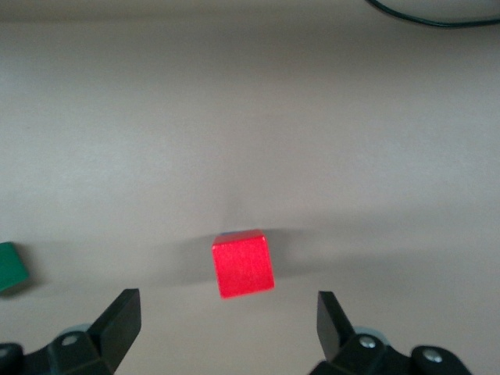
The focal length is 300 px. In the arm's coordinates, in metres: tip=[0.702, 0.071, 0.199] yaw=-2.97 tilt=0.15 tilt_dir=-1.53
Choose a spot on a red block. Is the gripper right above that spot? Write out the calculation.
Red block: pixel (242, 259)
Spot straight below the gripper: (236, 257)
Error right in the picture ≈ 0.006 m
Error up in the picture ≈ -0.002 m
Picture right, in the arm's axes = (cos(yaw), sin(yaw)) = (cos(-2.97), sin(-2.97)) = (-0.985, -0.171)
Picture up, in the arm's axes = (-sin(yaw), cos(yaw)) = (0.171, -0.985)
Move = error right * picture right + error up * picture up = 0.006 * (-0.985, -0.171) + (-0.002) * (0.171, -0.985) = (-0.006, 0.001) m
Target = tip + move = (0.702, 0.071) + (-0.006, 0.001) = (0.696, 0.072) m
Distance to move = sqrt((-0.006)^2 + 0.001^2) = 0.006 m
Lined up (within 0.02 m)? 0.006 < 0.02, so yes
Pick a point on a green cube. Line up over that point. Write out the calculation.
Green cube: pixel (12, 269)
Spot straight below the gripper: (236, 257)
Error right in the picture ≈ -0.256 m
Error up in the picture ≈ -0.024 m
Picture right, in the arm's axes = (cos(yaw), sin(yaw)) = (cos(-2.97), sin(-2.97)) = (-0.985, -0.171)
Picture up, in the arm's axes = (-sin(yaw), cos(yaw)) = (0.171, -0.985)
Move = error right * picture right + error up * picture up = -0.256 * (-0.985, -0.171) + (-0.024) * (0.171, -0.985) = (0.248, 0.067) m
Target = tip + move = (0.702, 0.071) + (0.248, 0.067) = (0.950, 0.138) m
Distance to move = sqrt(0.248^2 + 0.067^2) = 0.257 m
Lined up to begin with (within 0.02 m)? 0.257 >= 0.02, so no
